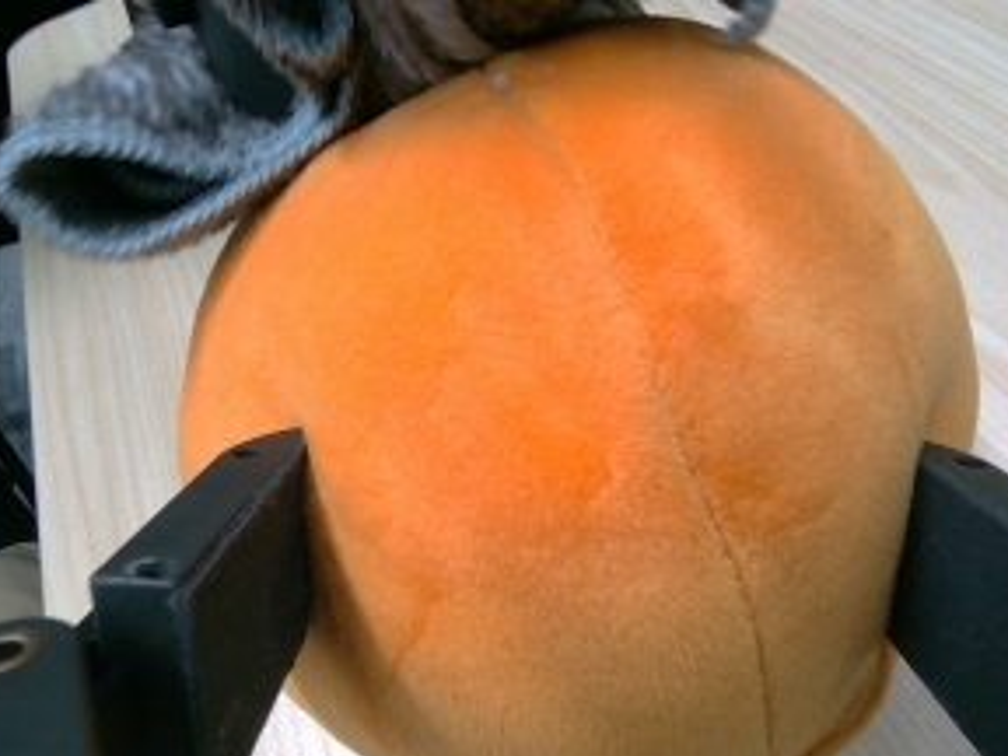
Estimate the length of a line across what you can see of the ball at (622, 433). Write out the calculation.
Real size: about 8.3 cm
Endpoints: (319, 585), (955, 267)
Size in pixels = sqrt((955 - 319)^2 + (585 - 267)^2) = 711 px
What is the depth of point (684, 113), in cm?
7.9
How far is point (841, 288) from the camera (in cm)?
7.7
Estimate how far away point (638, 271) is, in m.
0.07
